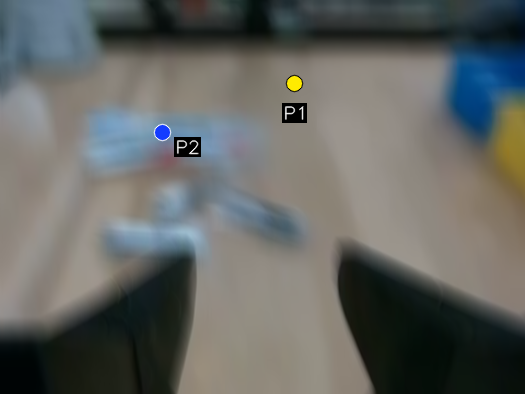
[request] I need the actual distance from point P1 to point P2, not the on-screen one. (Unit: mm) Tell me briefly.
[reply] The vector from point P1 to point P2 has a length of 220mm.
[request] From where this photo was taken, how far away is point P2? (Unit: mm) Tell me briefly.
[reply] From the lens, point P2 is about 351mm away.
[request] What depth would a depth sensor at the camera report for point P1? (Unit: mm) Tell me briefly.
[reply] The camera sees point P1 at a depth of 490mm.
